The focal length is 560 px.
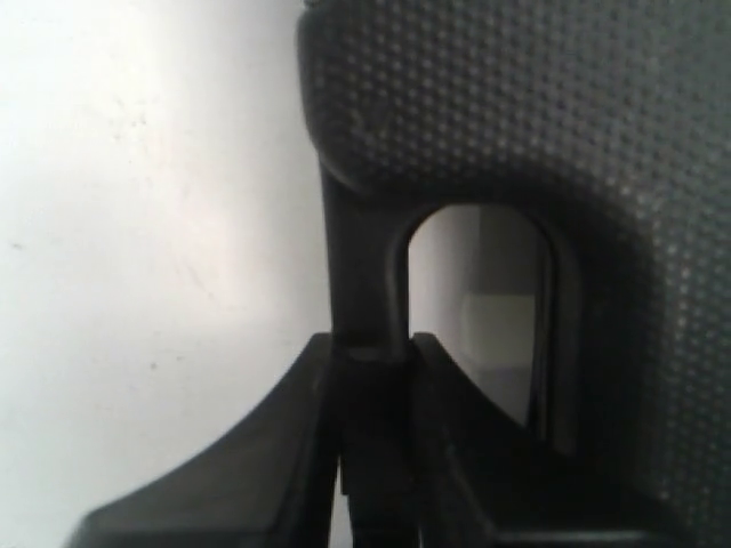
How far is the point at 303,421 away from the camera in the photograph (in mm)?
81

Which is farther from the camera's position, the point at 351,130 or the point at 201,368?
the point at 201,368

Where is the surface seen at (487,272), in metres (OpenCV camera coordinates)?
(0.029, 0.005, 0.133)

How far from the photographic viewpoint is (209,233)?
139 mm

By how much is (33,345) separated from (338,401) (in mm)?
98

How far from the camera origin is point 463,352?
5.47 inches

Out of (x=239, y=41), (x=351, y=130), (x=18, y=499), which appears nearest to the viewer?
(x=351, y=130)

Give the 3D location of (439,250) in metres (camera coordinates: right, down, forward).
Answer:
(0.018, 0.000, 0.133)

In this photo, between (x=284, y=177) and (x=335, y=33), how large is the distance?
0.220ft

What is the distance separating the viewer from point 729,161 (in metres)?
0.068

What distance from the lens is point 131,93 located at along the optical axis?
13.1 centimetres

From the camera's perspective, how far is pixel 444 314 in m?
0.137

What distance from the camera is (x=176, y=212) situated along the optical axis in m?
0.138

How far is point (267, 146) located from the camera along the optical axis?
0.430 ft

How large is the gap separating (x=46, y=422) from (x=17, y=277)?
4.3 centimetres

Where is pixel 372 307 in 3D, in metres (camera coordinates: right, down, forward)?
(0.002, 0.010, 0.100)

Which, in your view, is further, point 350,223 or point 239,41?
point 239,41

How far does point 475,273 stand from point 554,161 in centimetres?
6.6

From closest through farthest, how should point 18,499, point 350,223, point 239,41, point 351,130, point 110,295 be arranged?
point 351,130 → point 350,223 → point 239,41 → point 110,295 → point 18,499

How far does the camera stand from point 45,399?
0.518 feet

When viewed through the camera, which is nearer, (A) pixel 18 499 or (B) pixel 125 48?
(B) pixel 125 48

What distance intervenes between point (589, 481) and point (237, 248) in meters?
0.098
